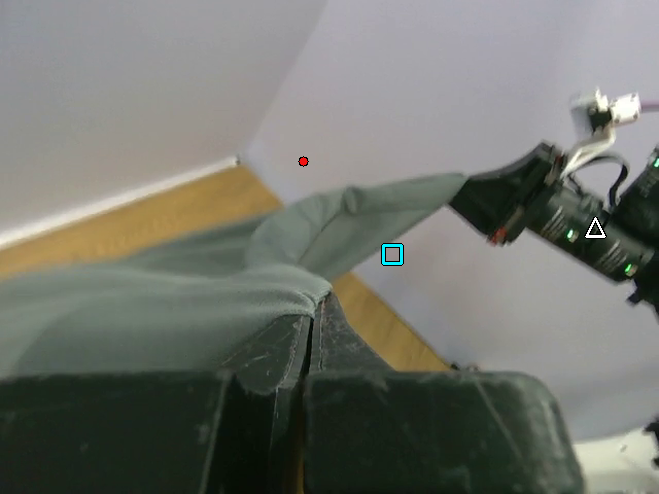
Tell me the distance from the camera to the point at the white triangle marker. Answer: 36.7 cm
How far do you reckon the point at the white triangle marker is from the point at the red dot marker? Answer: 66.2 cm
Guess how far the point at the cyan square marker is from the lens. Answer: 92.3 cm
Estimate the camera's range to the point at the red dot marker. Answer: 92.2 cm
